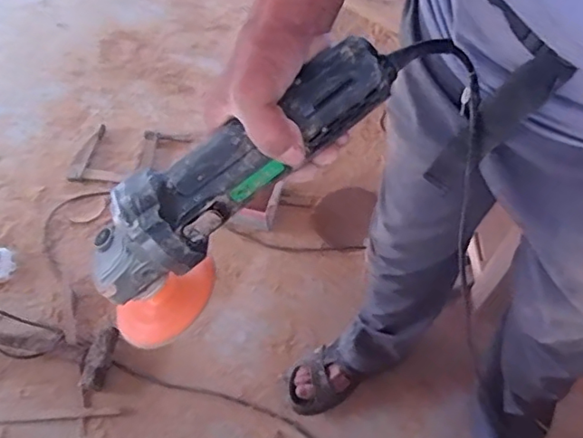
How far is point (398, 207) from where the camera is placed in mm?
700

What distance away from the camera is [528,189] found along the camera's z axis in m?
0.55

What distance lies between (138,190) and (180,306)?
0.11 meters

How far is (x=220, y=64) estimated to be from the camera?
5.191 feet

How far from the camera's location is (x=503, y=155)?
21.20 inches

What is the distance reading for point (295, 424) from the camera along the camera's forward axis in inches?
43.50

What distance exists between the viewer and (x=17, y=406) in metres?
1.11

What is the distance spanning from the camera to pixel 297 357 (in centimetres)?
116.8

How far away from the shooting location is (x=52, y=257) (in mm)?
1271

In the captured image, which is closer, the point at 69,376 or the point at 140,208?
the point at 140,208

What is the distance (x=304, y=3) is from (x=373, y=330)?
29.52 inches

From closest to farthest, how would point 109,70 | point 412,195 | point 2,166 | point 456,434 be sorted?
point 412,195, point 456,434, point 2,166, point 109,70

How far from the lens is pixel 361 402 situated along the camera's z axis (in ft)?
3.73

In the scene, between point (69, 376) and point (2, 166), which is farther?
point (2, 166)

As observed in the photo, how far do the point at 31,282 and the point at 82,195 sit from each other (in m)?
0.24

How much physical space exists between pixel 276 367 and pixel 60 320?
0.47 meters

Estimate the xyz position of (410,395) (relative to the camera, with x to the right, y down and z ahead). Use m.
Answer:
(0.242, 0.360, 1.142)

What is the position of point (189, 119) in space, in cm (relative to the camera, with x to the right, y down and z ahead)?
(-26.8, -26.3, 147.6)

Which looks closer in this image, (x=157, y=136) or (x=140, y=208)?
(x=140, y=208)

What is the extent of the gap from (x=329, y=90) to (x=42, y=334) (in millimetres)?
1021

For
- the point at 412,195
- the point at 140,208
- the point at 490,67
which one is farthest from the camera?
the point at 412,195

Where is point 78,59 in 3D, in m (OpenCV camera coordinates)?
(-0.609, -0.456, 1.604)

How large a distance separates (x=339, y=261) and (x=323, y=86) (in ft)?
2.98
